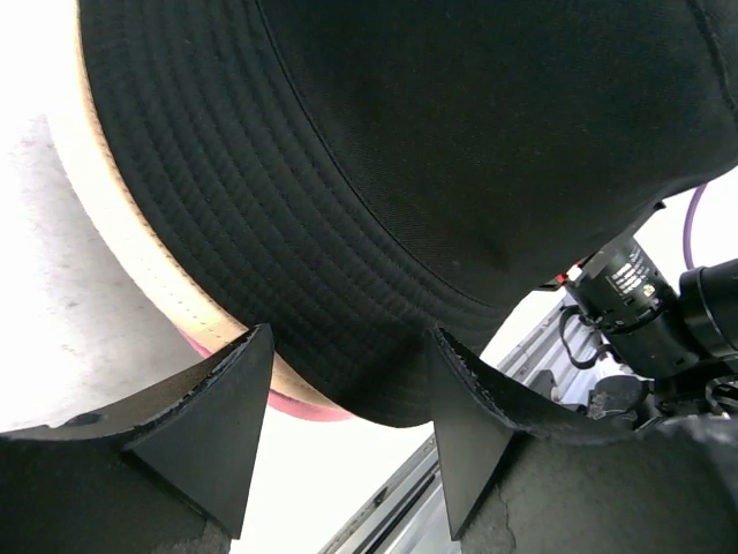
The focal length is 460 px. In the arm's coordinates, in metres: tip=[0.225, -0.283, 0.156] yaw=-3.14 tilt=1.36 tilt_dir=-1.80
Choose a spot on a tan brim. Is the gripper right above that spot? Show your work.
Tan brim: at (88, 162)
Going straight down, the gripper lands at: (351, 334)
Error right in the picture ~ -0.080 m
Error up in the picture ~ 0.039 m
Picture right, in the arm's axes = (cos(yaw), sin(yaw)) = (cos(-3.14), sin(-3.14)) = (-1.000, -0.002)
Picture up, in the arm's axes = (-sin(yaw), cos(yaw)) = (0.002, -1.000)
Move = error right * picture right + error up * picture up = -0.080 * (-1.000, -0.002) + 0.039 * (0.002, -1.000) = (0.080, -0.039) m
Goal = tip + move = (0.225, -0.283) + (0.080, -0.039) = (0.305, -0.322) m
Length of the move = sqrt(0.080**2 + (-0.039)**2) = 0.089 m
Lined up (within 0.02 m)? 0.089 >= 0.02, so no
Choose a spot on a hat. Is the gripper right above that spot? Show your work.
Hat: at (358, 176)
Going straight down, the gripper lands at: (351, 334)
Error right in the picture ~ -0.022 m
Error up in the picture ~ 0.040 m
Picture right, in the arm's axes = (cos(yaw), sin(yaw)) = (cos(-3.14), sin(-3.14)) = (-1.000, -0.002)
Picture up, in the arm's axes = (-sin(yaw), cos(yaw)) = (0.002, -1.000)
Move = error right * picture right + error up * picture up = -0.022 * (-1.000, -0.002) + 0.040 * (0.002, -1.000) = (0.022, -0.040) m
Goal = tip + move = (0.225, -0.283) + (0.022, -0.040) = (0.247, -0.323) m
Length of the move = sqrt(0.022**2 + (-0.040)**2) = 0.046 m
Lined up (within 0.02 m)? 0.046 >= 0.02, so no
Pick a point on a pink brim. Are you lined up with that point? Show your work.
Pink brim: at (295, 409)
Going straight down, the gripper lands at: (351, 334)
Error right in the picture ~ 0.006 m (as if seen from straight overhead; perspective puts the point's pixel left of the landing spot)
Error up in the picture ~ -0.021 m
Picture right, in the arm's axes = (cos(yaw), sin(yaw)) = (cos(-3.14), sin(-3.14)) = (-1.000, -0.002)
Picture up, in the arm's axes = (-sin(yaw), cos(yaw)) = (0.002, -1.000)
Move = error right * picture right + error up * picture up = 0.006 * (-1.000, -0.002) + (-0.021) * (0.002, -1.000) = (-0.006, 0.021) m
Goal = tip + move = (0.225, -0.283) + (-0.006, 0.021) = (0.219, -0.262) m
Length of the move = sqrt((-0.006)**2 + 0.021**2) = 0.022 m
Lined up (within 0.02 m)? 0.022 >= 0.02, so no
